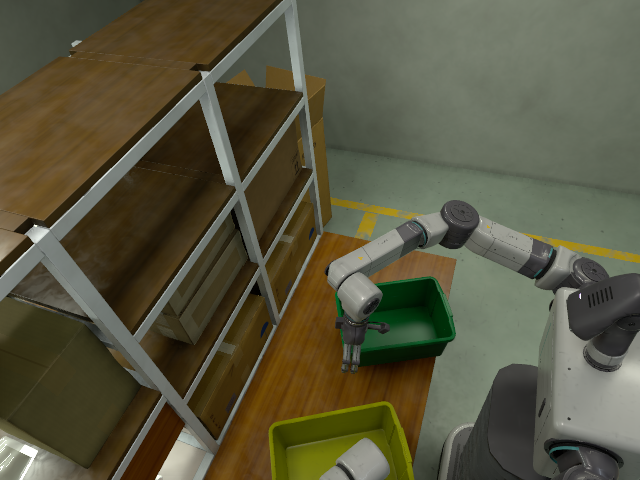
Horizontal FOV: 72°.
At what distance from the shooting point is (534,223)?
9.510 feet

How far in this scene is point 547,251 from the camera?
110.9 cm

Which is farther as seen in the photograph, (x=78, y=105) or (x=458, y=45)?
(x=458, y=45)

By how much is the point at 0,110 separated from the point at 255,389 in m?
1.003

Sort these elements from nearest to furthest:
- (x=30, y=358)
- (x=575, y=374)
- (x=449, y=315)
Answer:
(x=30, y=358), (x=575, y=374), (x=449, y=315)

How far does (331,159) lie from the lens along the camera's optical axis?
353.5 centimetres

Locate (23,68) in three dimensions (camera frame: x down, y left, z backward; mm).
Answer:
(-988, 1707, -2547)

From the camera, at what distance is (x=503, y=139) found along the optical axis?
3.040 meters

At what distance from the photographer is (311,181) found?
157.5cm

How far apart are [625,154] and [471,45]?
1220 mm

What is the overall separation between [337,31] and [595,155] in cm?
187.3

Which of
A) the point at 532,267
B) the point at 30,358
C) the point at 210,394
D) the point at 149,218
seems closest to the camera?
the point at 30,358

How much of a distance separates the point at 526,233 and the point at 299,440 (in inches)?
86.42

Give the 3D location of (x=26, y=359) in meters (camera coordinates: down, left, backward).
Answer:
(0.197, 0.485, -0.731)

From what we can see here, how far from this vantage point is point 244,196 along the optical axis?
1.124 metres

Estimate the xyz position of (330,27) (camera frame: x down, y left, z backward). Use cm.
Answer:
(-139.0, -6.9, -289.4)

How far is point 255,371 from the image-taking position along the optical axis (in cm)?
144.0

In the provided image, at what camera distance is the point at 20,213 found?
614 millimetres

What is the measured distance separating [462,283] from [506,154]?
3.581 ft

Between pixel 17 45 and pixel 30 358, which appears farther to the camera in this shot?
pixel 17 45

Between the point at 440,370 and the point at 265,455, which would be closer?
the point at 265,455

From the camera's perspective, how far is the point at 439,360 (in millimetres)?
2319

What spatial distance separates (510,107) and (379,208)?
106.3 cm
